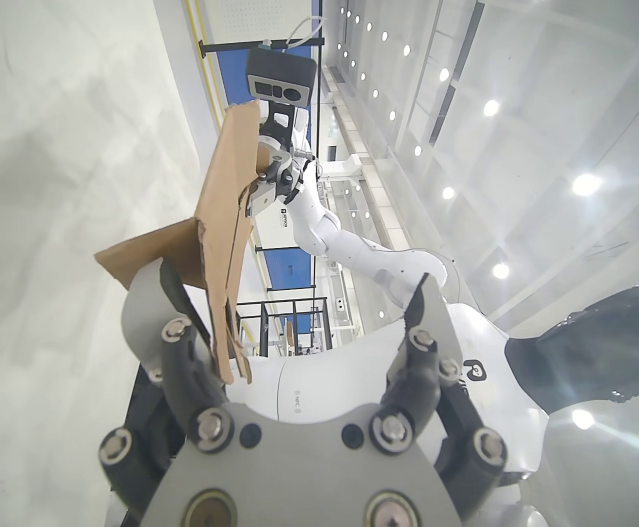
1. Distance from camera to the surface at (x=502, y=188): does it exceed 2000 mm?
yes
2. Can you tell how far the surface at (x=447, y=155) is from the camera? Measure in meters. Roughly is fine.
4.55 m
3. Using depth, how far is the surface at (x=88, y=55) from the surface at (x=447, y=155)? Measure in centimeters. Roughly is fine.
562 cm
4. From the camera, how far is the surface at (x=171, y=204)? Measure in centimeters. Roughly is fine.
43 cm
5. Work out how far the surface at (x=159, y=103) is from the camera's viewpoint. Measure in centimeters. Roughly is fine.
38 cm
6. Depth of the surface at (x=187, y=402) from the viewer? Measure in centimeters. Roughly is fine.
6 cm
